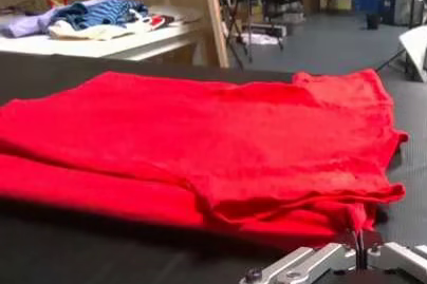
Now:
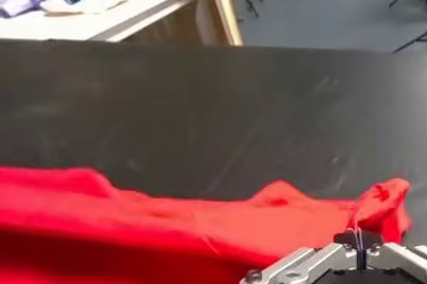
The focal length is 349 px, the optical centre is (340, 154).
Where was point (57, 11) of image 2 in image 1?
[64, 34]
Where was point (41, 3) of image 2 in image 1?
[49, 27]
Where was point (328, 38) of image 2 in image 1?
hidden
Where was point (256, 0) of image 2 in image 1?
[246, 61]
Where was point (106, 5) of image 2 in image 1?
[112, 34]
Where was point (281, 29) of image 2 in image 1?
hidden
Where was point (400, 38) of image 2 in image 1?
hidden
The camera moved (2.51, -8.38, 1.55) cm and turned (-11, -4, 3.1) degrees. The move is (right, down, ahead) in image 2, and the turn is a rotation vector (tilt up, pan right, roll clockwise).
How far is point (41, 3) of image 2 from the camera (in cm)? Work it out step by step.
Match in image 1: (49, 27)
Lens distortion: too large to triangulate
Depth by eye ~ 83.7 cm
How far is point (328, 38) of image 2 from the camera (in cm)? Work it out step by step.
Match in image 1: hidden, so can't triangulate
Depth by eye ~ 267.0 cm
